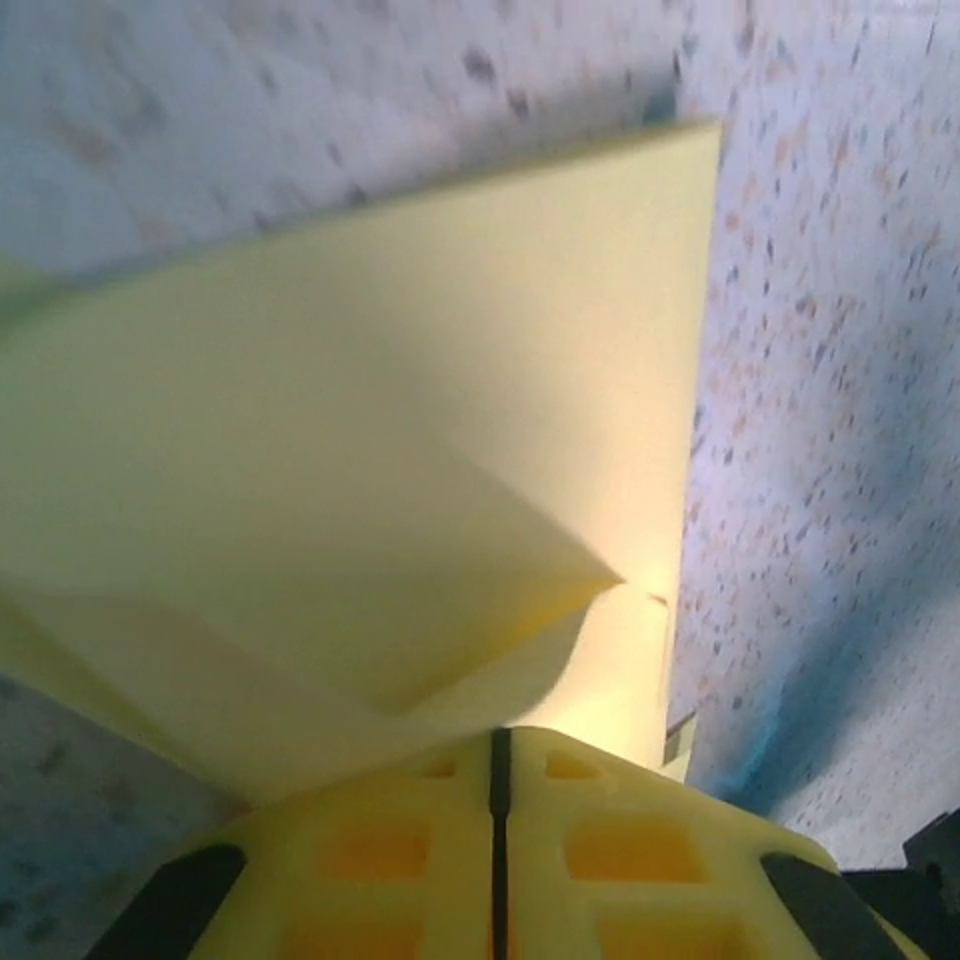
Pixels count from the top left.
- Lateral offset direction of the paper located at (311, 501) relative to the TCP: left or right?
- left
